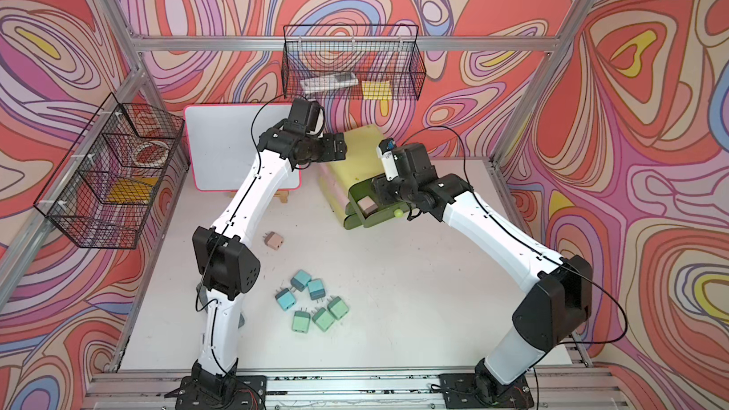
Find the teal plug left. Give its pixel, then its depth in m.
(284, 297), 0.874 m
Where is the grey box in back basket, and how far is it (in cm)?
(338, 79), 89.8 cm
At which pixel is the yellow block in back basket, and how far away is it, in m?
(372, 88), 0.923 m
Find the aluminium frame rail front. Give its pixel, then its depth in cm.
(150, 391), 76.1 cm
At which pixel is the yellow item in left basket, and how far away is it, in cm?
(122, 190), 72.8 cm
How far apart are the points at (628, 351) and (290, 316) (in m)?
0.777
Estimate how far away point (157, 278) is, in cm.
95.3
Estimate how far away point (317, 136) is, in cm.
78.2
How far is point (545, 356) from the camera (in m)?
0.545
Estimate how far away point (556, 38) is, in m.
0.897
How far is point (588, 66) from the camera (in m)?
0.826
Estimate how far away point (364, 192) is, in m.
0.881
